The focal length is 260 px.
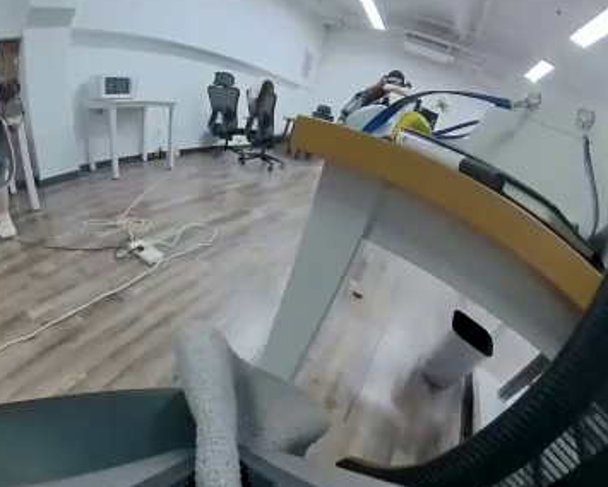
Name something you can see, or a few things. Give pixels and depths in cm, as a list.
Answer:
- grey cloth (213,436): 6.8 cm

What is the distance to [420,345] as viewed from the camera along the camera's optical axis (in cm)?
123.3

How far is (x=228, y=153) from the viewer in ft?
13.616

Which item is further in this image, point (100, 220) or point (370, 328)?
point (100, 220)

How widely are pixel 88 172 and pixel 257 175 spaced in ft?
6.353

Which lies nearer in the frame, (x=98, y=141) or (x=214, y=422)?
(x=214, y=422)

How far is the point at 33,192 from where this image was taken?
130.7 cm

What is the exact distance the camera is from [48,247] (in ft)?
3.381

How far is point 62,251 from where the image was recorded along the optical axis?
1.042 metres

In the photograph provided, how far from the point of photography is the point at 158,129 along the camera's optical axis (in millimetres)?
2899

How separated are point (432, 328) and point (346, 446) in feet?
3.136

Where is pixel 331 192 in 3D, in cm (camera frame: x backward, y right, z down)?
(-21.3, 2.2, -3.9)

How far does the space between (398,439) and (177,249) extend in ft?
4.504

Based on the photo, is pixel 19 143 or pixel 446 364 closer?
pixel 446 364

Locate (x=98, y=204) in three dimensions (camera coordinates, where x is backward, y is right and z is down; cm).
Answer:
(-161.1, -150.1, -39.1)

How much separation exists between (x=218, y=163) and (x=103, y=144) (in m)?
1.460

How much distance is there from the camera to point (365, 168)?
0.182 m

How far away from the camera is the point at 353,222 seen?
0.212m
